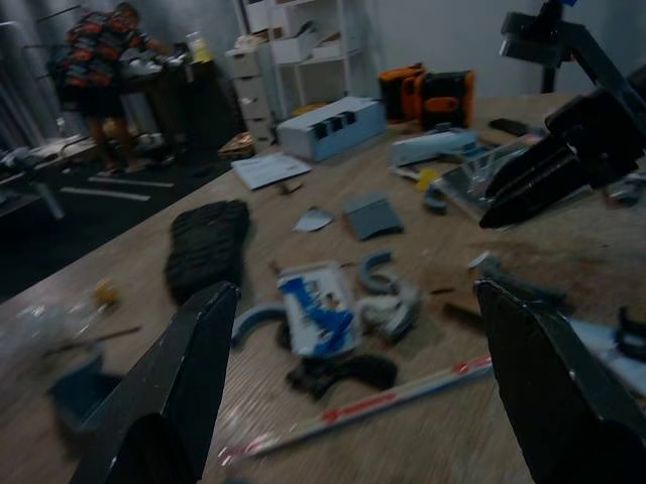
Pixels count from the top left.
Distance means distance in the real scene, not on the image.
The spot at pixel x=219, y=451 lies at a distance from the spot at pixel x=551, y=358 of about 233mm.
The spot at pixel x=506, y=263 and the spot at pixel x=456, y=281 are 45mm apart.
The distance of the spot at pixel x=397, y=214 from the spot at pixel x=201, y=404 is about 398mm.
